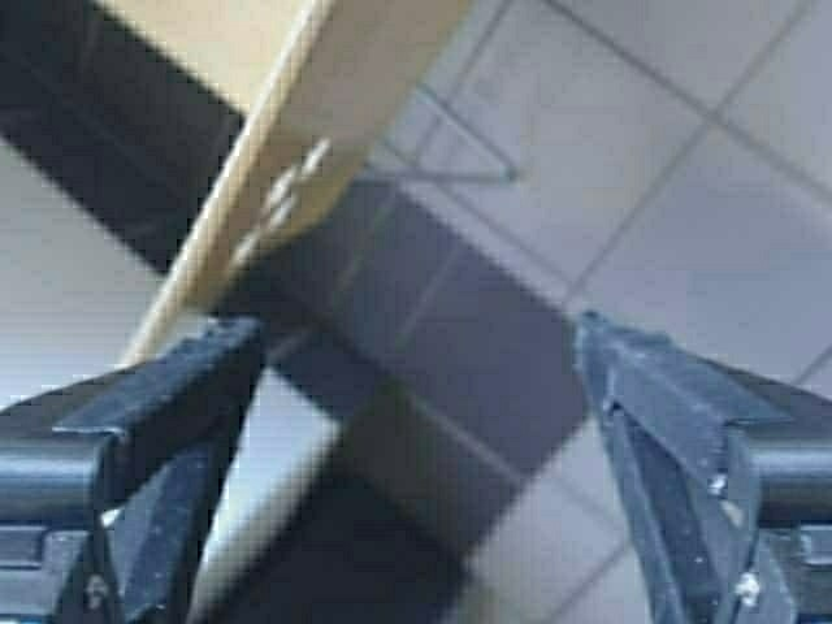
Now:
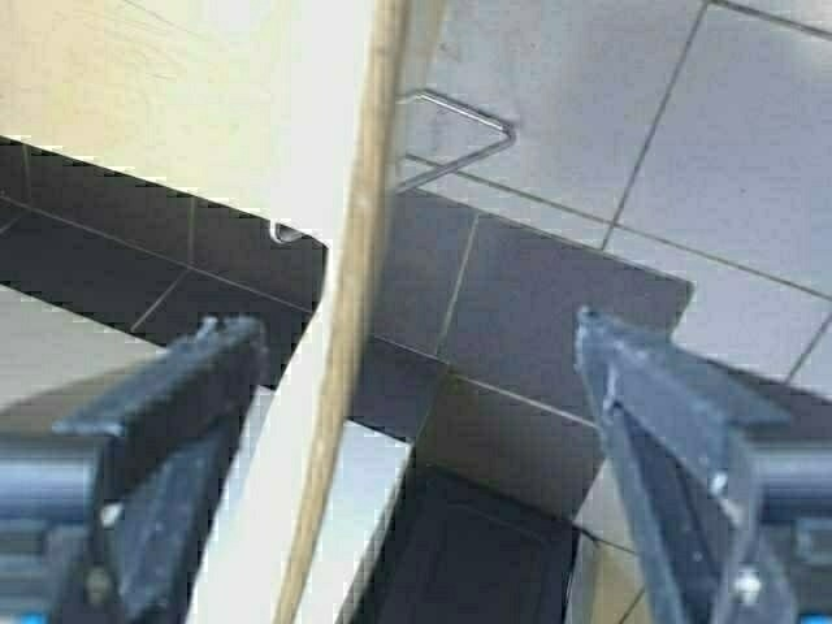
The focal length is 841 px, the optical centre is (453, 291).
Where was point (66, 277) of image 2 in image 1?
[88, 178]
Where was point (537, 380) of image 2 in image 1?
[468, 412]
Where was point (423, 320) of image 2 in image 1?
[384, 325]
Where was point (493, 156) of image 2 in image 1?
[490, 192]
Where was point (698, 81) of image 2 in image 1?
[683, 182]
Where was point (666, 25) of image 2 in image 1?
[669, 125]
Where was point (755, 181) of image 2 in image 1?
[708, 285]
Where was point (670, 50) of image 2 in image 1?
[667, 147]
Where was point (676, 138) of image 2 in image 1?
[651, 226]
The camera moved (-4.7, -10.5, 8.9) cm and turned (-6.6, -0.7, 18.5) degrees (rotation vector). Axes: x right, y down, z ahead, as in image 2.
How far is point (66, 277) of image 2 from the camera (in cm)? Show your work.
In image 1: (88, 178)
Lens distortion: small
Corrected for the turn = (88, 178) rotated by (6.6, 0.7, -18.5) degrees = (62, 203)
Shift in y = 203 − 277 = -74 px
Pixels from centre = 203 − 291 = -88 px
Depth = (focal length × move down − pixels from centre × move ahead) / shift = (841 × (-10.5) − (-88) × 8.9) / (-74) = (-8830.5 − (-783.2)) / (-74) = -8047.3 / (-74) = 108.7 cm
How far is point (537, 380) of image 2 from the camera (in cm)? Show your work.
In image 1: (468, 412)
Lens distortion: small
Corrected for the turn = (468, 412) rotated by (6.6, 0.7, -18.5) degrees = (500, 303)
Shift in y = 303 − 380 = -77 px
Pixels from centre = 303 − 291 = 12 px
Depth = (focal length × move down − pixels from centre × move ahead) / shift = (841 × (-10.5) − 12 × 8.9) / (-77) = (-8830.5 − 106.8) / (-77) = -8937.3 / (-77) = 116.1 cm
